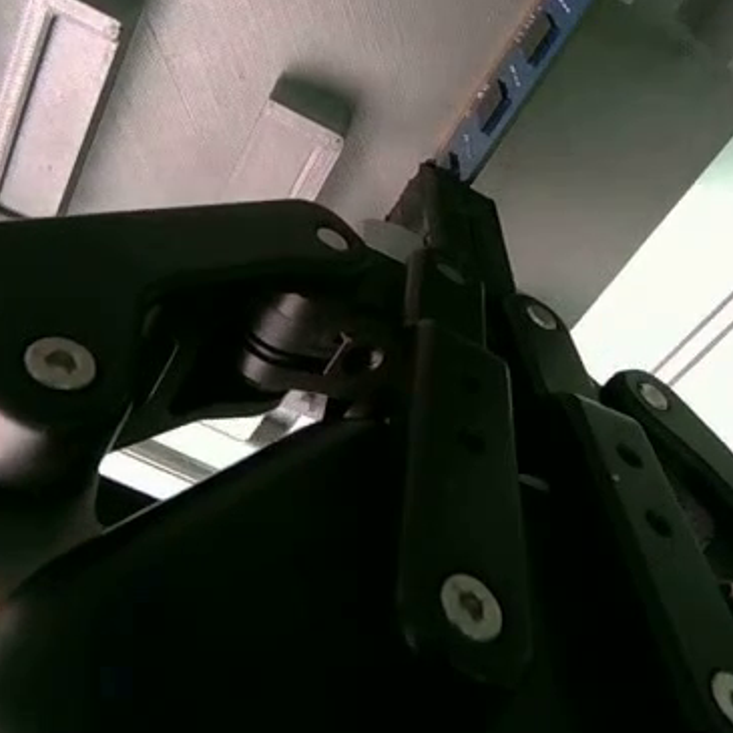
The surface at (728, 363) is 0 mm above the table.
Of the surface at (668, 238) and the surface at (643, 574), the surface at (668, 238) is lower.
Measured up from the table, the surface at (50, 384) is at 105 mm.
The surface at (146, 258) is 82 mm above the table.
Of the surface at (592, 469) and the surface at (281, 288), the surface at (592, 469) is higher.
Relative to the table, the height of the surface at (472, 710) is 126 mm.
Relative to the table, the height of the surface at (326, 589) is 117 mm.
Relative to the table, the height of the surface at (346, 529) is 110 mm.
